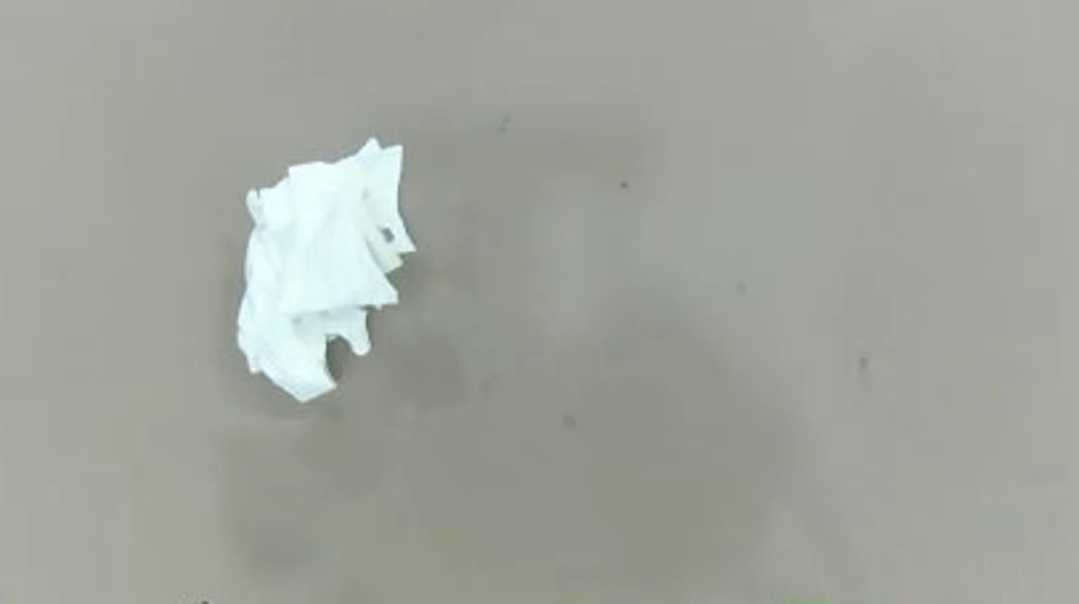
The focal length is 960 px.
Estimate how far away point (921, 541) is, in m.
0.279
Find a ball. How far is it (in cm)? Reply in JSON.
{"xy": [322, 268], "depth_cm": 24.6}
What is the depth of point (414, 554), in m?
0.276
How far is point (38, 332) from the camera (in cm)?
27.0
